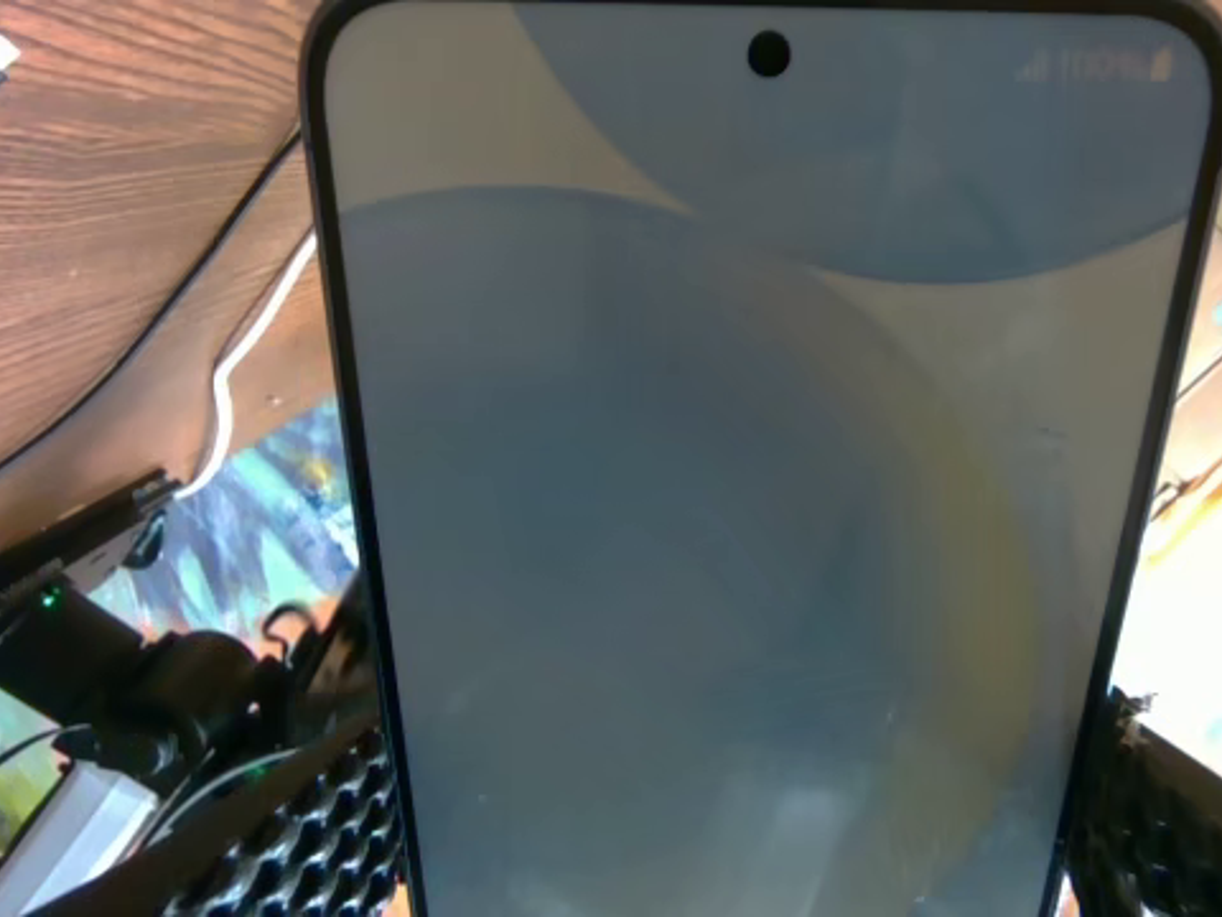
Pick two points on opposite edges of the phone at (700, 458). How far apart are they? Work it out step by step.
True span ≈ 7.7 cm
Endpoints: (350, 458), (1157, 458)
Span in pixels = 1157 − 350 = 807 px
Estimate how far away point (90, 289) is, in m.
0.363
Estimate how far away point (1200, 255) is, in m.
0.071
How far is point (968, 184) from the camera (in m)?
0.069
